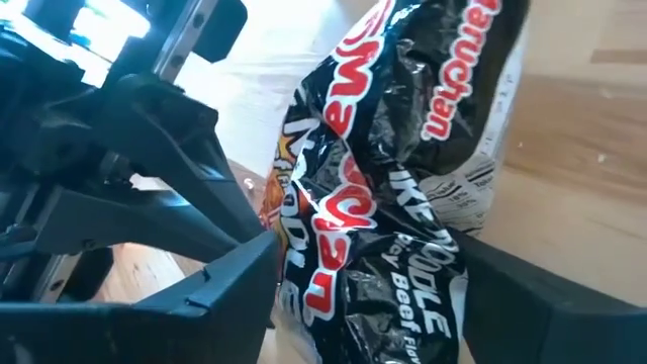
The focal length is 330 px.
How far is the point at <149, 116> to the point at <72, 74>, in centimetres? Approximately 3.1 centimetres.
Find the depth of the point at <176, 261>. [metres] About 0.248 metres from the camera.
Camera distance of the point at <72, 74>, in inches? The camera is 4.9 inches from the point at <72, 74>.
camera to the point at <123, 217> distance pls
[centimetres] Looks like 13.8 centimetres.
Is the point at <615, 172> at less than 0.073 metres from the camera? no
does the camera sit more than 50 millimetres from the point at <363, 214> yes
